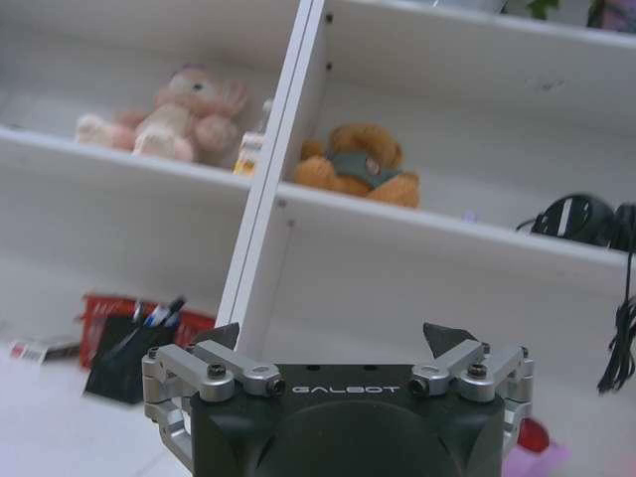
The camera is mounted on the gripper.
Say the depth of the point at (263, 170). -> 0.584 meters
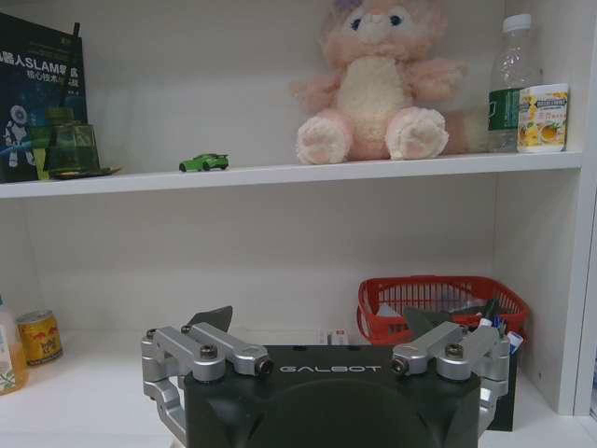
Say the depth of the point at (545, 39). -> 0.485 meters
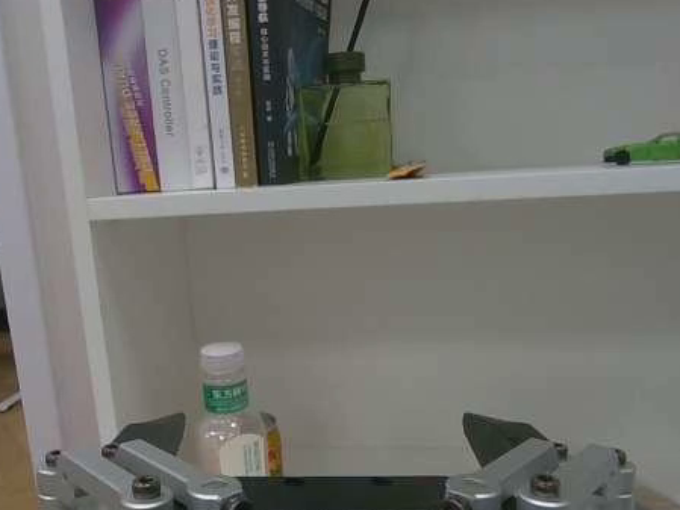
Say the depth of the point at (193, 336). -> 0.742 meters
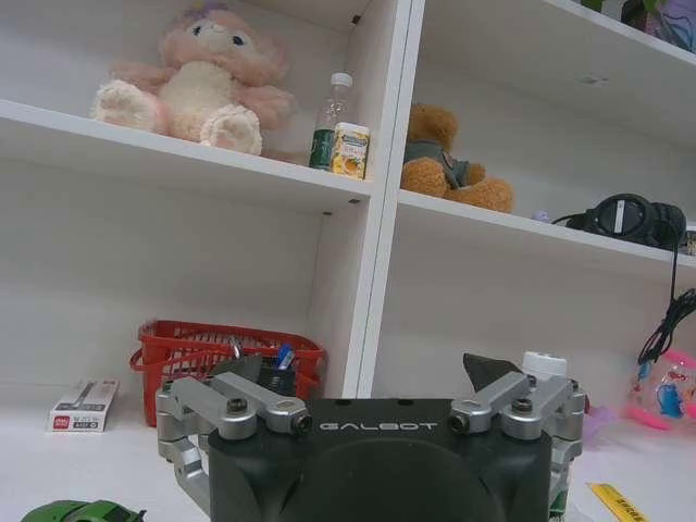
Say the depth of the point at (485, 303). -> 0.872 meters
